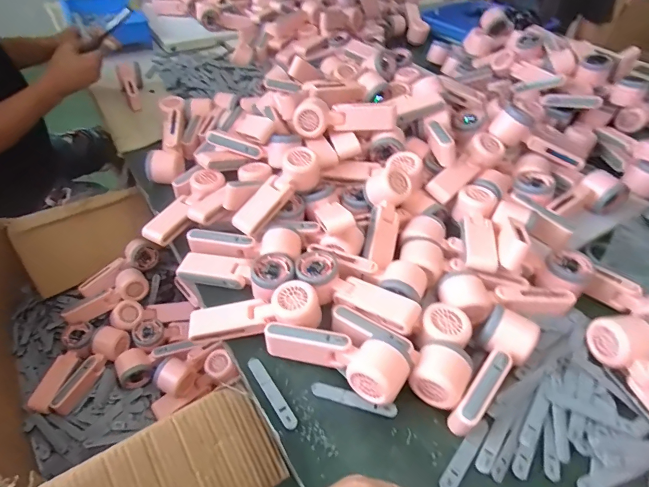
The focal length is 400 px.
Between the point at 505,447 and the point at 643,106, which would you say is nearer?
the point at 505,447

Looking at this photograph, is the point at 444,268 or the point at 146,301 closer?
the point at 444,268

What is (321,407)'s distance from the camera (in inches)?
18.04

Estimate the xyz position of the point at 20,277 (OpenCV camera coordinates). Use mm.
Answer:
(-627, 71, 777)

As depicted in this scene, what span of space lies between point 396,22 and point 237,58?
0.536m

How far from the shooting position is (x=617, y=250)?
2.149 feet

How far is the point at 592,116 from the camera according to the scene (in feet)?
3.067

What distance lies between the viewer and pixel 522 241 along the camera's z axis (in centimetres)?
52.3

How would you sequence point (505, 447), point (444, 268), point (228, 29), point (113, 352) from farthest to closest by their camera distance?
1. point (228, 29)
2. point (113, 352)
3. point (444, 268)
4. point (505, 447)

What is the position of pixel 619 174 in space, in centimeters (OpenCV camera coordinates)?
(55.2, -13.0, 81.5)

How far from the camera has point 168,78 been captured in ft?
3.327

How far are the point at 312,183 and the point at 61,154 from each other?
86.3 centimetres

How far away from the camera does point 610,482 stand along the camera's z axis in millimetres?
431

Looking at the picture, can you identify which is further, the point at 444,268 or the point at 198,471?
the point at 444,268

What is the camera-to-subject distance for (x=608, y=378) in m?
0.505

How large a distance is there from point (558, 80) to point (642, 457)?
29.20 inches

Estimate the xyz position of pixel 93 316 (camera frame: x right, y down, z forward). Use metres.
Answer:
(-0.452, 0.142, 0.750)

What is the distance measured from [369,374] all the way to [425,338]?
0.300ft

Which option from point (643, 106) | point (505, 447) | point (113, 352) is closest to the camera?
point (505, 447)

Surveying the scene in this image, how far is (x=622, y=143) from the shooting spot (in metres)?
0.873

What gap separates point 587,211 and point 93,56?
0.944m

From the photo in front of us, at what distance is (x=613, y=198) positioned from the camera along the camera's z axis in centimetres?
69.4

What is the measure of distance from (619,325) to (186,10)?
1.270 m
